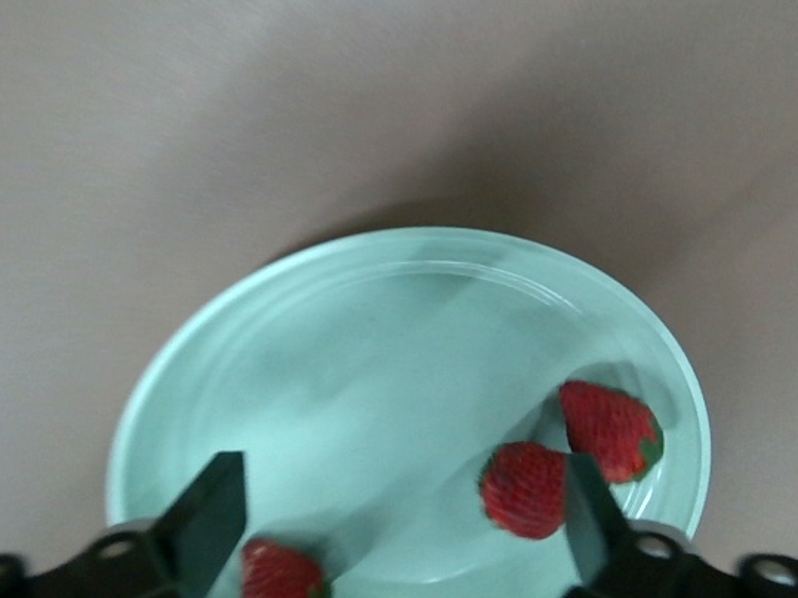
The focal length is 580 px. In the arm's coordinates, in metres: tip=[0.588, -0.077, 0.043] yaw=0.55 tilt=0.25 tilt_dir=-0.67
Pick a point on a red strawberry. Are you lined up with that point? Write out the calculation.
Red strawberry: at (521, 475)
Spot straight below the gripper: (403, 394)
Gap right in the picture ≈ 0.038 m
Gap up in the picture ≈ -0.017 m
Picture right, in the arm's axes = (cos(yaw), sin(yaw)) = (cos(0.55), sin(0.55)) = (0.853, 0.523)
Picture up, in the arm's axes = (-sin(yaw), cos(yaw)) = (-0.523, 0.853)
Move = gap right · picture right + gap up · picture up = 0.038 · (0.853, 0.523) + (-0.017) · (-0.523, 0.853) = (0.041, 0.005) m
Target = tip + move = (0.588, -0.077) + (0.041, 0.005) = (0.629, -0.072) m
Length of the move = √(0.041² + 0.005²) = 0.041 m
Lined up (within 0.02 m)? 0.041 ≥ 0.02, so no
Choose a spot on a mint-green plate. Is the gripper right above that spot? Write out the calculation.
Mint-green plate: at (367, 367)
Spot straight below the gripper: (403, 394)
Gap right in the picture ≈ -0.011 m
Gap up in the picture ≈ 0.011 m
Picture right, in the arm's axes = (cos(yaw), sin(yaw)) = (cos(0.55), sin(0.55)) = (0.853, 0.523)
Picture up, in the arm's axes = (-sin(yaw), cos(yaw)) = (-0.523, 0.853)
Move = gap right · picture right + gap up · picture up = -0.011 · (0.853, 0.523) + 0.011 · (-0.523, 0.853) = (-0.015, 0.004) m
Target = tip + move = (0.588, -0.077) + (-0.015, 0.004) = (0.573, -0.073) m
Length of the move = √((-0.015)² + 0.004²) = 0.016 m
Lined up (within 0.02 m)? 0.016 < 0.02, so yes
